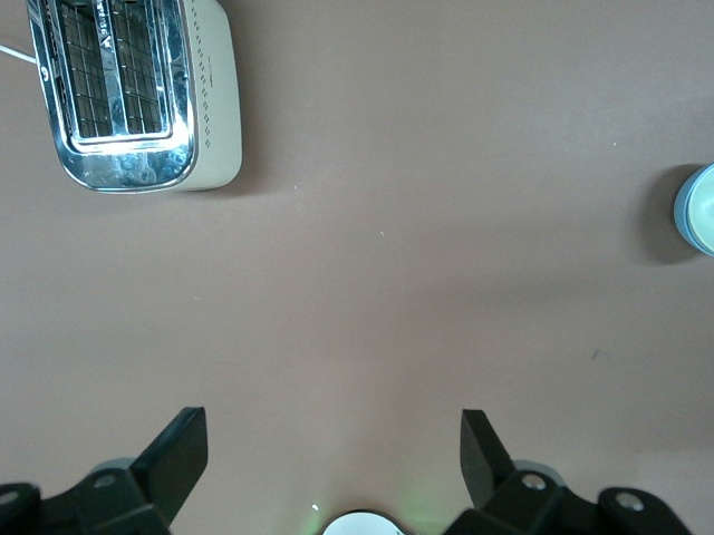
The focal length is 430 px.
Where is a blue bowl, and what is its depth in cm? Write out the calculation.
Pixel: (679, 213)
Edges: (693, 173), (693, 247)
Apparent size = 247 - 173 = 74 px
Physical size ≈ 9.7 cm
Depth = focal length * physical size / apparent size = 430 * 9.7 / 74 = 56.4 cm
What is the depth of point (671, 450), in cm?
67.3
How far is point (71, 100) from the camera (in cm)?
44.3
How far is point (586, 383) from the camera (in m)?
0.66
